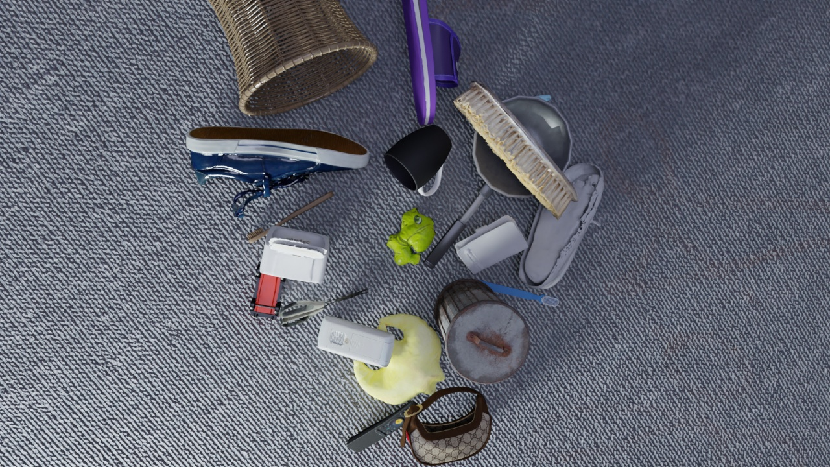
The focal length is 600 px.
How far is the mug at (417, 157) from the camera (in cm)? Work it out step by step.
Edges: (394, 177), (446, 132)
Real span across the line of sight ≈ 11.8 cm
Span in the image = √((446 − 394)² + (177 − 132)²) = 69 px
Depth = focal length × real span ÷ span in the image = 600 × 11.8 ÷ 69 = 102.6 cm
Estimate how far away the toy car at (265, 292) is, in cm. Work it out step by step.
Edges: (272, 276), (262, 317)
Real span across the line of sight ≈ 7.3 cm
Span in the image = √((272 − 262)² + (317 − 276)²) = 42 px
Depth = focal length × real span ÷ span in the image = 600 × 7.3 ÷ 42 = 104.3 cm
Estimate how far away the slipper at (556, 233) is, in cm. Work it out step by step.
Edges: (592, 164), (529, 286)
Real span across the line of sight ≈ 24.6 cm
Span in the image = √((592 − 529)² + (286 − 164)²) = 137 px
Depth = focal length × real span ÷ span in the image = 600 × 24.6 ÷ 137 = 107.7 cm
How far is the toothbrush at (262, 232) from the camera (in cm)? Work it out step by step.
Edges: (247, 240), (331, 191)
Real span across the line of sight ≈ 16.8 cm
Span in the image = √((331 − 247)² + (240 − 191)²) = 97 px
Depth = focal length × real span ÷ span in the image = 600 × 16.8 ÷ 97 = 103.9 cm
